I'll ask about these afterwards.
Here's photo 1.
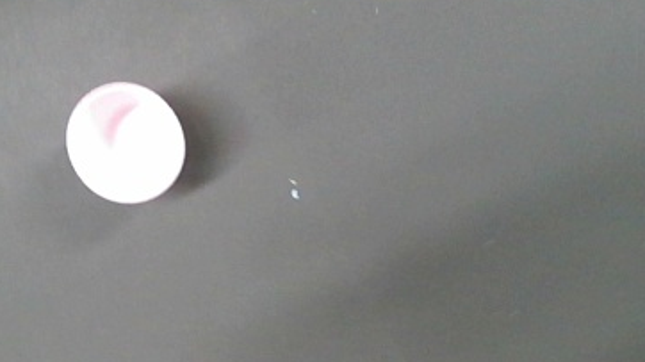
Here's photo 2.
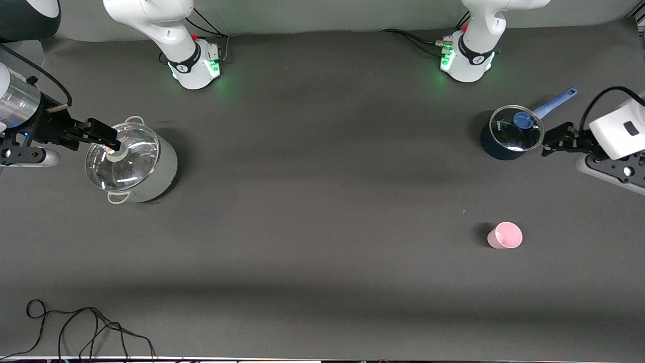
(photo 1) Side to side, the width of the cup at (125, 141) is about 7.8 cm.
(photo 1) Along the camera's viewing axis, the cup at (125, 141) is 48.5 cm out.
